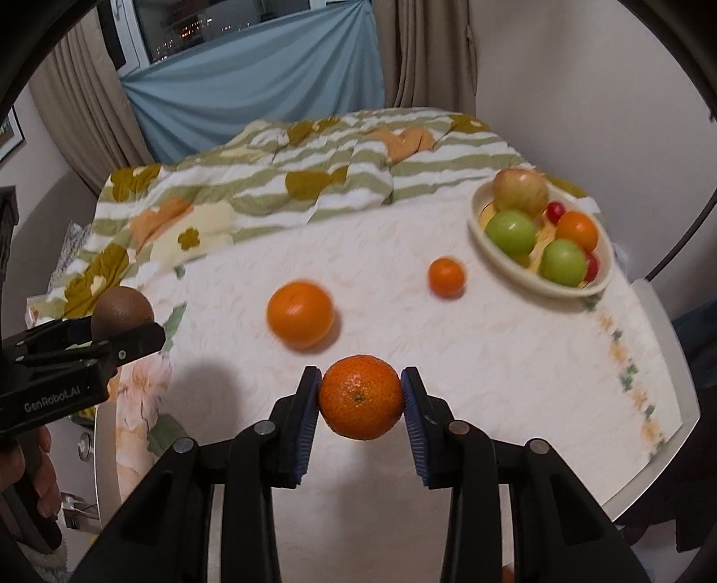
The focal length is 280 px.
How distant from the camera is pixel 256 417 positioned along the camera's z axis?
212 mm

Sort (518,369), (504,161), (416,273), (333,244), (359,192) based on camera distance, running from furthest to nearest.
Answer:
(504,161)
(359,192)
(333,244)
(416,273)
(518,369)

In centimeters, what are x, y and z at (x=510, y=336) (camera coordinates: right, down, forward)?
(13.8, 2.7, 22.6)

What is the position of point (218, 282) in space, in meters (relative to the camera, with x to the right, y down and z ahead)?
(-0.170, -0.029, 0.303)

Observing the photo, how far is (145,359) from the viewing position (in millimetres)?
254

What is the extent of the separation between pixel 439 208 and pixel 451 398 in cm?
23.7

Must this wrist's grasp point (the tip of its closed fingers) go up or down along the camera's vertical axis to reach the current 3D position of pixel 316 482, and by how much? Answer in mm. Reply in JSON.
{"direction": "down", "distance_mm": 99}

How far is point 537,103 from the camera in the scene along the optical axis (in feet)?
2.100

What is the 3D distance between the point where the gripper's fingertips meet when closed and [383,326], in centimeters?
12.1

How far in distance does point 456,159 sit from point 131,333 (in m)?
0.874

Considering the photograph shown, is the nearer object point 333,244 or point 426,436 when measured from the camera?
point 426,436

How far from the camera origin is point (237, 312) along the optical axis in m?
0.275

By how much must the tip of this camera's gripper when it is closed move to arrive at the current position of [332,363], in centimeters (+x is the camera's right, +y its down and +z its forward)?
(-2.4, 1.2, 10.5)

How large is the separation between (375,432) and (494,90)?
4.501 ft

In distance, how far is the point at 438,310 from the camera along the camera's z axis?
24.9 centimetres

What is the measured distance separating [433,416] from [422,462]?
0.054 feet

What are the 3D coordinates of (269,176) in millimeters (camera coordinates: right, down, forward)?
(-257, -374, 699)

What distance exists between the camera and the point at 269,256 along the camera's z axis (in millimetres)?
314

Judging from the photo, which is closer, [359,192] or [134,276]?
[359,192]

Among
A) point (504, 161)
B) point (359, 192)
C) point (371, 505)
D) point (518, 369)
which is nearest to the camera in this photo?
point (371, 505)

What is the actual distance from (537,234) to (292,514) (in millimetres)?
387

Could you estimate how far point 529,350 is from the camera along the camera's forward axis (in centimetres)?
21.5

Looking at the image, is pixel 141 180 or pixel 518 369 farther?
pixel 141 180

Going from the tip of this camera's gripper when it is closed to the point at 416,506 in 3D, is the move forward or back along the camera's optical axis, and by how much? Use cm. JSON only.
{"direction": "forward", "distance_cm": 3.2}

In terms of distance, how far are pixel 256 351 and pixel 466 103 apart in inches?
57.25

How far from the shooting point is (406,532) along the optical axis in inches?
5.92

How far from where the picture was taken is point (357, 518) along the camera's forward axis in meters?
0.161
